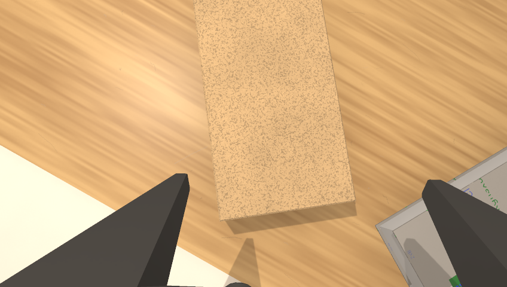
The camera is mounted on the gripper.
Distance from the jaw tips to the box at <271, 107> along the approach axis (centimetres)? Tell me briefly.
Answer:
7.2 centimetres from the fingertips.
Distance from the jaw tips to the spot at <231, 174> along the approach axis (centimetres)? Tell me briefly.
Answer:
4.5 centimetres from the fingertips.
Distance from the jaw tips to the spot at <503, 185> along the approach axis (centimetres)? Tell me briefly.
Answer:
6.1 centimetres from the fingertips.
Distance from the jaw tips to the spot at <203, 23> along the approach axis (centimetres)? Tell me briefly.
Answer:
10.0 centimetres from the fingertips.
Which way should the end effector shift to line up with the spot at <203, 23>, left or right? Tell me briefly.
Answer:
My answer: left.
